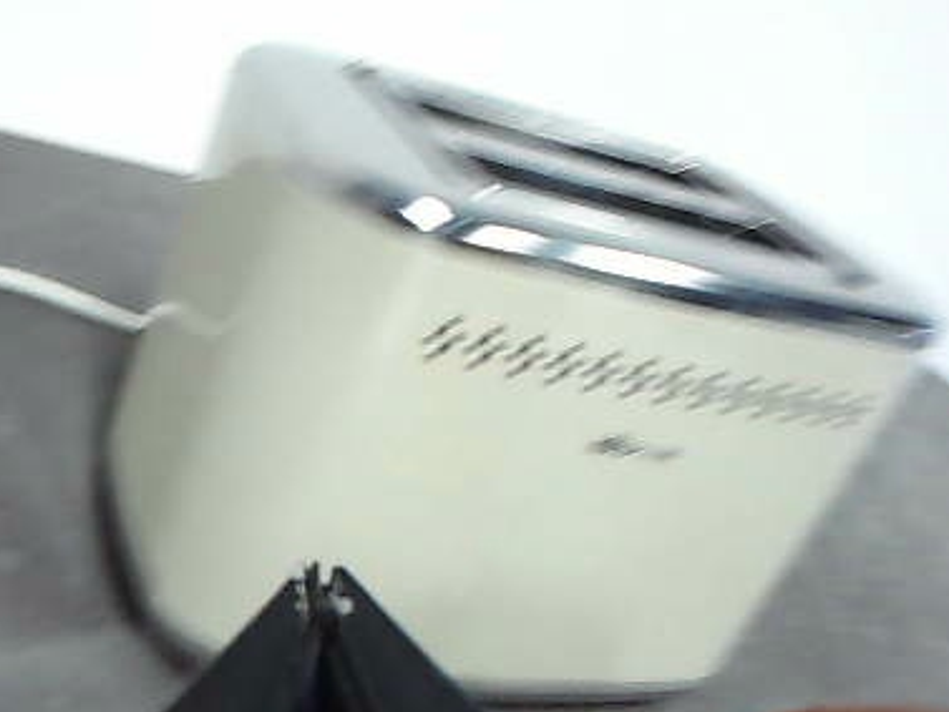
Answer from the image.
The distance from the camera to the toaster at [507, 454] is 332 mm.
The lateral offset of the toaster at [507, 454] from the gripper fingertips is 54 mm right.
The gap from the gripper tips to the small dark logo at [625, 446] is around 231 mm.
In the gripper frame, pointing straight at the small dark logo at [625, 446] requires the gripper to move down.
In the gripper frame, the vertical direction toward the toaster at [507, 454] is down.
